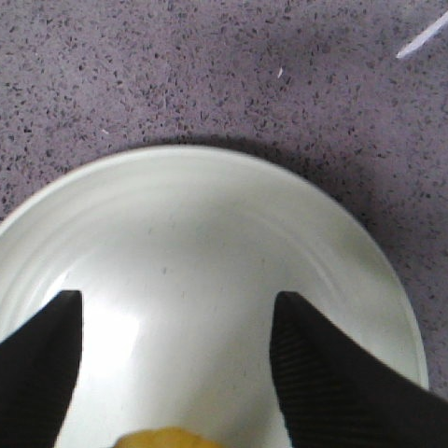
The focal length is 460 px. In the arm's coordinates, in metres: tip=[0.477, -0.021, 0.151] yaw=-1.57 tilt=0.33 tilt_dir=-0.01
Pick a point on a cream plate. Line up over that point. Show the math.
Cream plate: pixel (179, 242)
Spot straight below the gripper: (176, 269)
Offset right in the picture ≈ 0.001 m
Offset up in the picture ≈ 0.013 m
Picture right, in the arm's axes = (cos(yaw), sin(yaw)) = (cos(-1.57), sin(-1.57)) = (0.001, -1.000)
Picture up, in the arm's axes = (-sin(yaw), cos(yaw)) = (1.000, 0.001)
Move = offset right × picture right + offset up × picture up = 0.001 × (0.001, -1.000) + 0.013 × (1.000, 0.001) = (0.013, -0.001) m
Target = tip + move = (0.477, -0.021) + (0.013, -0.001) = (0.490, -0.022) m
Distance to move = √(0.013² + (-0.001)²) = 0.013 m
Lined up already (within 0.02 m)? 0.013 < 0.02, so yes
